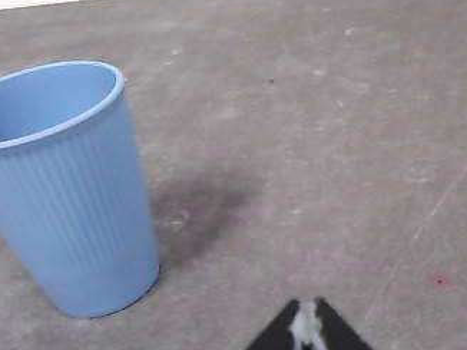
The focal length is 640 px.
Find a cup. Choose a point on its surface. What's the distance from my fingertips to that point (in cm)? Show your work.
Where the fingertips would meet: pixel (307, 315), depth: about 13.4 cm
Cup: pixel (36, 141), depth: about 25.3 cm
Ahead = object depth - fingertip depth = 25.3 - 13.4 = 11.9 cm
Right of the fingertips: about -10.6 cm
Down from the fingertips: about -4.5 cm
Straight-line distance = sqrt(ahead^2 + right^2 + down^2) = sqrt(11.9^2 + (-10.6)^2 + (-4.5)^2) = 16.6 cm
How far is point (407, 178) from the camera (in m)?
0.374
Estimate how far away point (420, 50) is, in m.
0.519
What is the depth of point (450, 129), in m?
0.410
